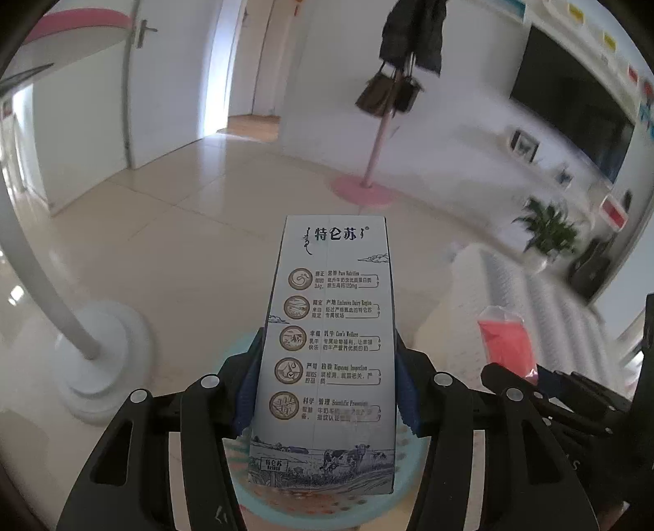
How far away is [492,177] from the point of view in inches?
51.63

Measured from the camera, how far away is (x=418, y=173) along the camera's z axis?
149.3 cm

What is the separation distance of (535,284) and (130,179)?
6.158 ft

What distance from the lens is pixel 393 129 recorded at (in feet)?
4.51

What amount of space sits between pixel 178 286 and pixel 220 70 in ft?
6.63

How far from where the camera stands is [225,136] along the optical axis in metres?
1.90

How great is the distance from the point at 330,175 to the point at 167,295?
1226mm

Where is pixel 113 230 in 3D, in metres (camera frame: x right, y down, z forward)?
(-0.937, -0.160, 0.814)

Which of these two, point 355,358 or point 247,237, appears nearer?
point 355,358

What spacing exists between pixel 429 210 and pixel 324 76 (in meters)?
1.10

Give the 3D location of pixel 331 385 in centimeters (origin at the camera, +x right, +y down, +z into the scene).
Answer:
(0.2, 4.7, 9.2)

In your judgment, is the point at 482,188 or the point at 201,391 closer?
the point at 201,391

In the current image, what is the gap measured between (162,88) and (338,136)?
4.160 feet

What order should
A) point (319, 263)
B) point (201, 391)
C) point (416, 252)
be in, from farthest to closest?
point (416, 252)
point (319, 263)
point (201, 391)

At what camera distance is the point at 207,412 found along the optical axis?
60 mm

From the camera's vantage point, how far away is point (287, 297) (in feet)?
0.37

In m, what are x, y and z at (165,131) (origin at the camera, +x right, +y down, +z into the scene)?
(-1.146, -0.955, 1.348)

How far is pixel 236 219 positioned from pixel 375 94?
88.7cm

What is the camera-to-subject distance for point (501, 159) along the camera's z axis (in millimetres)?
1215

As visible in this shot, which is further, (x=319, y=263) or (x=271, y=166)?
(x=271, y=166)

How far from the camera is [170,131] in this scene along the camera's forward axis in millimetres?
1399

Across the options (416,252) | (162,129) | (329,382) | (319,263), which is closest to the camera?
(329,382)

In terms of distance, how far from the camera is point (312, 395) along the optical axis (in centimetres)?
8.9
